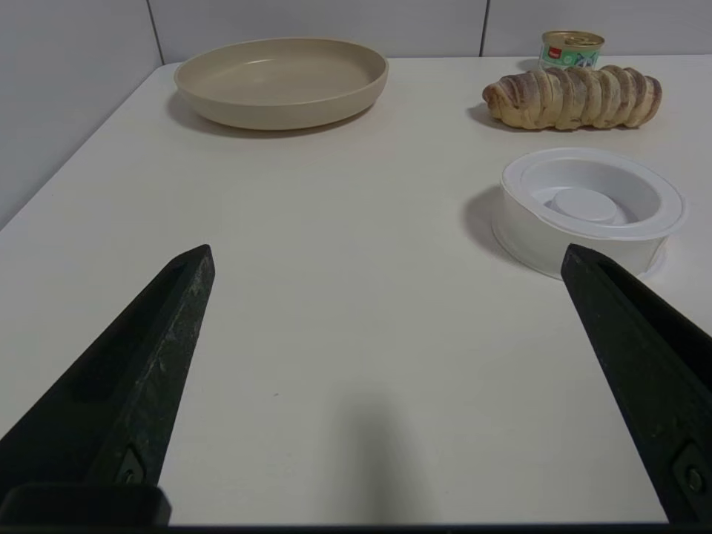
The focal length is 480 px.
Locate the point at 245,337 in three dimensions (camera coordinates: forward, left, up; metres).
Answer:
(0.250, 0.058, -0.037)

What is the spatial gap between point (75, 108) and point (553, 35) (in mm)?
500

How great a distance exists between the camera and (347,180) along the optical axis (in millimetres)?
366

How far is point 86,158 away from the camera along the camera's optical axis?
1.315 feet

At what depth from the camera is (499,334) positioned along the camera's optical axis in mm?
251

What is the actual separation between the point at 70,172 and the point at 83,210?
6.6 cm

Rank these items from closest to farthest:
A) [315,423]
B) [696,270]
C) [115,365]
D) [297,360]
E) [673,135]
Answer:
[115,365]
[315,423]
[297,360]
[696,270]
[673,135]

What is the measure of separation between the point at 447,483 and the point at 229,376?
111 millimetres

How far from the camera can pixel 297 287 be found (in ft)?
0.915

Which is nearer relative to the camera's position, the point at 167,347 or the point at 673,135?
the point at 167,347

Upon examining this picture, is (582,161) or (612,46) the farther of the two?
(612,46)

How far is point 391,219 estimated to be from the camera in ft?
1.078

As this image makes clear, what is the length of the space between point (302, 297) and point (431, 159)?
181 millimetres

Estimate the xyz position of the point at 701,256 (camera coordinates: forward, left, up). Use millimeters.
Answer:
(299, -213, 6)

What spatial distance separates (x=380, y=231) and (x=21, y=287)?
8.83 inches

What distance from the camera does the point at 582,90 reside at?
412mm

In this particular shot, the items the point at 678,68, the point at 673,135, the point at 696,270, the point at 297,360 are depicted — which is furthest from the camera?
the point at 678,68

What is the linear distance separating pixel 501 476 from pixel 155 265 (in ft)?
0.745

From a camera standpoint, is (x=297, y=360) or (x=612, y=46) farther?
(x=612, y=46)

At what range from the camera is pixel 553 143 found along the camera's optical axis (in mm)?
411

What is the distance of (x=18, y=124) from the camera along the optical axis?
13.93 inches

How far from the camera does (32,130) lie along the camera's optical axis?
36.8cm

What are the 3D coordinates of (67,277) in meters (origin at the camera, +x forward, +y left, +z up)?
(0.289, 0.178, -0.006)
